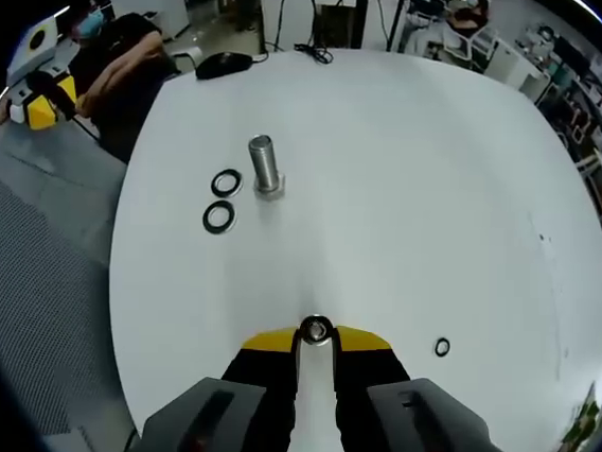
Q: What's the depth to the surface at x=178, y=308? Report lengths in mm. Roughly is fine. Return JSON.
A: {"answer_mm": 178}
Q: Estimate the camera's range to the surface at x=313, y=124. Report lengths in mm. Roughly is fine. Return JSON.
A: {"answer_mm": 263}
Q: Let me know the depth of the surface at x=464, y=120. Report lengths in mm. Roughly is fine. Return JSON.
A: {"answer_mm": 285}
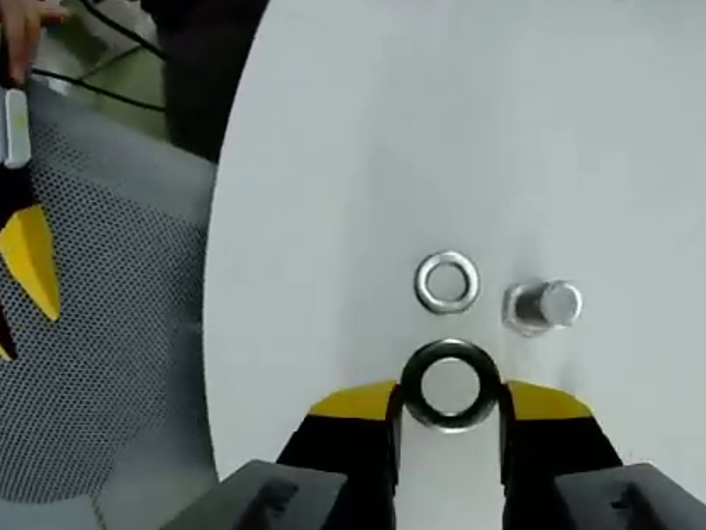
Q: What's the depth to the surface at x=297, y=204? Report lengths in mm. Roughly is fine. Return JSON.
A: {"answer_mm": 232}
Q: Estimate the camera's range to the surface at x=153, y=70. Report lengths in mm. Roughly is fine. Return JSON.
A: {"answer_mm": 735}
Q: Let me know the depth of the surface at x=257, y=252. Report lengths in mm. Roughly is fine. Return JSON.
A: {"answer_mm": 236}
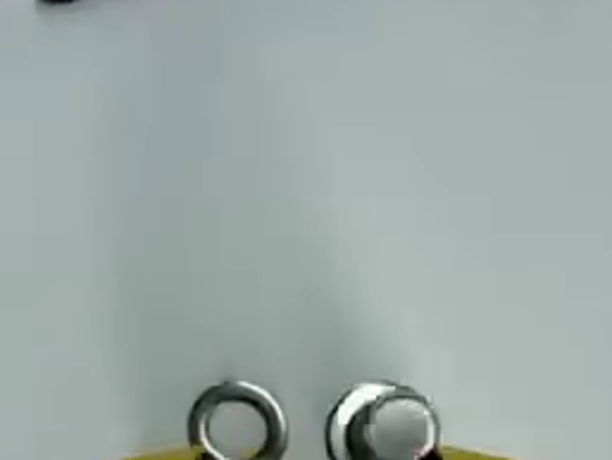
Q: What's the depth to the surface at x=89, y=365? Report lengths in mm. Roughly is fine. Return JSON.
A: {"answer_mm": 181}
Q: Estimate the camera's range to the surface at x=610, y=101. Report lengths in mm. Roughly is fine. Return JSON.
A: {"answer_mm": 223}
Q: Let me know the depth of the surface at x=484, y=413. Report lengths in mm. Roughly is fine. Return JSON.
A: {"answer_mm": 166}
